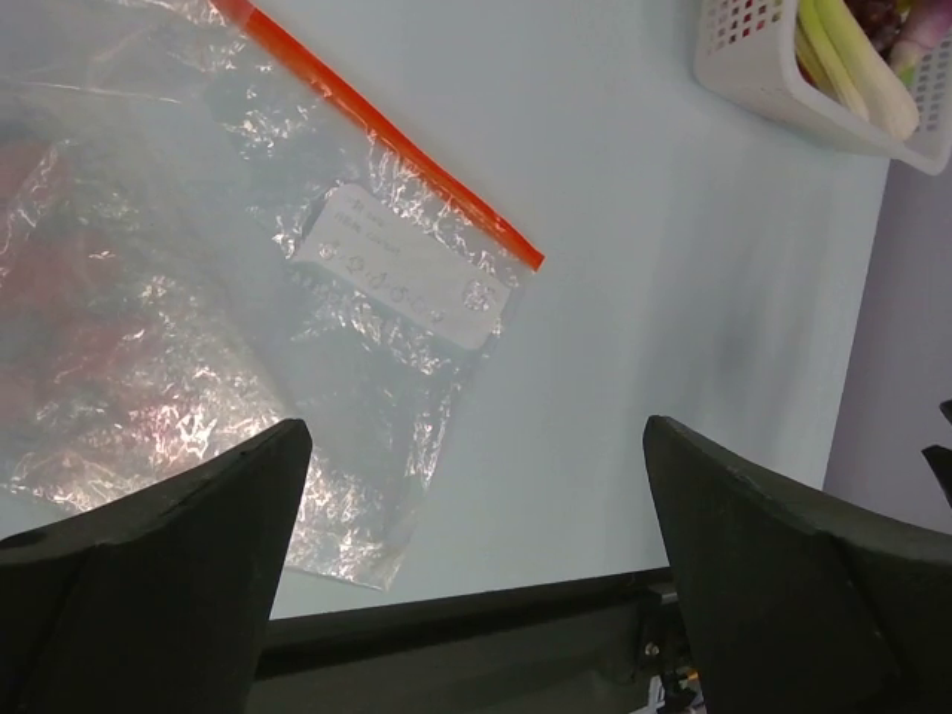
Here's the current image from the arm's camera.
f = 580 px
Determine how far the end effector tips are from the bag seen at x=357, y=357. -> 216 mm
